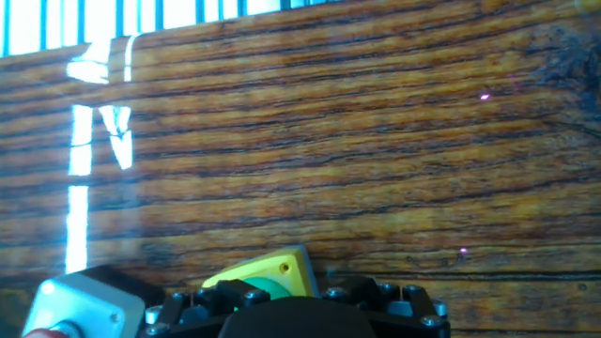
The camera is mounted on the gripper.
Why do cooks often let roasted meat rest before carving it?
Resting helps the meat keep its juices when it is cut.
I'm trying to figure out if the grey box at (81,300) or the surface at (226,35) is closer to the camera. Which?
The grey box at (81,300)
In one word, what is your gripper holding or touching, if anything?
Nothing
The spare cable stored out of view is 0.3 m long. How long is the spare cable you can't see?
The spare cable is 0.3 m long.
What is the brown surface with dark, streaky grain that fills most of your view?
A wooden tabletop
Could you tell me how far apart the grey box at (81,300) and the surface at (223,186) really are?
0.137 metres
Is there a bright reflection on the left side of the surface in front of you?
Yes, there is.
